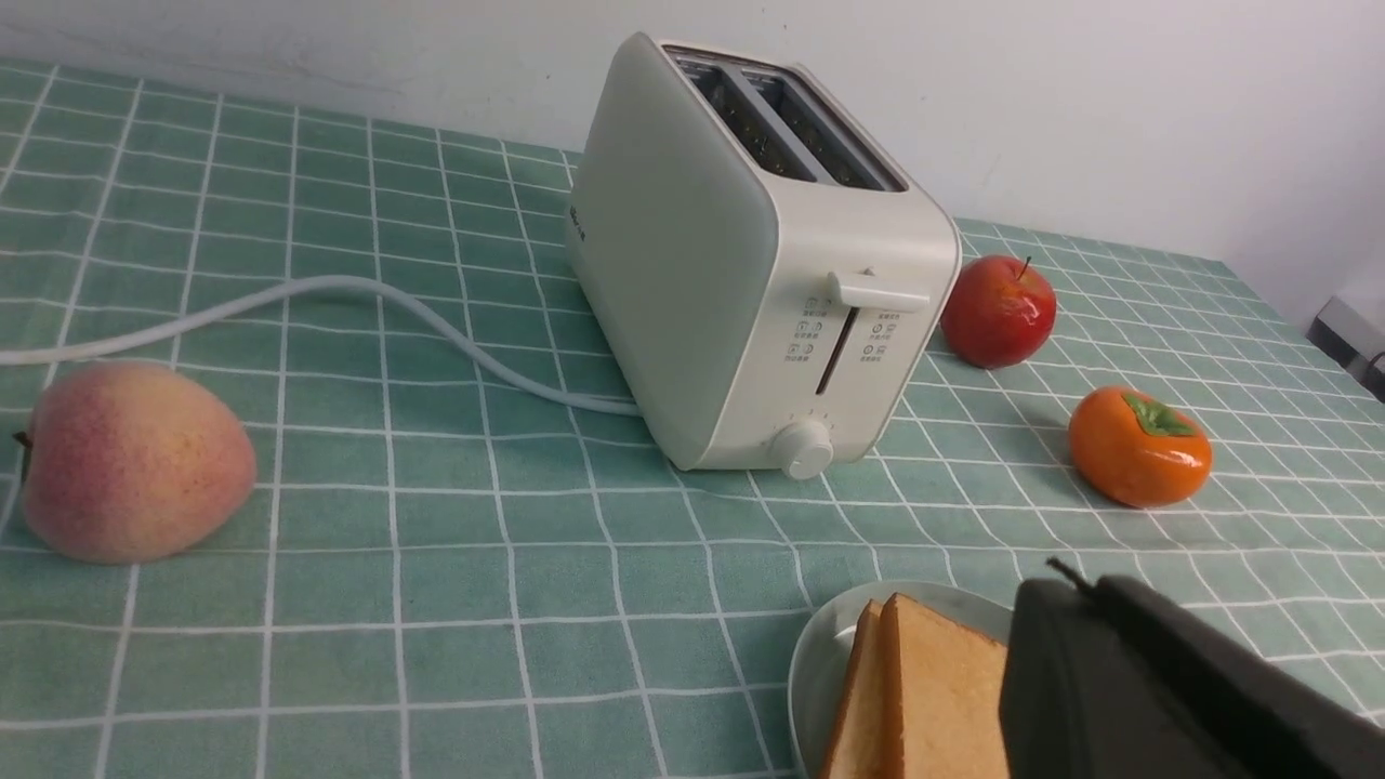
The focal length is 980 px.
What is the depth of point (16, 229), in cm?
50.2
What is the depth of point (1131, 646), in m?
0.099
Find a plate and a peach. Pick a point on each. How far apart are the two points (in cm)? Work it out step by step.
Plate: pixel (829, 631), depth ~ 46.0 cm
Peach: pixel (142, 456), depth ~ 34.2 cm
Gap in the image plane ~ 27.0 cm
Depth gap = 46.0 - 34.2 = 11.8 cm
Distance = sqrt(gap in the image plane**2 + depth gap**2) = sqrt(27.0**2 + 11.8**2) = 29.5 cm
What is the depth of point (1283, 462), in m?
0.802
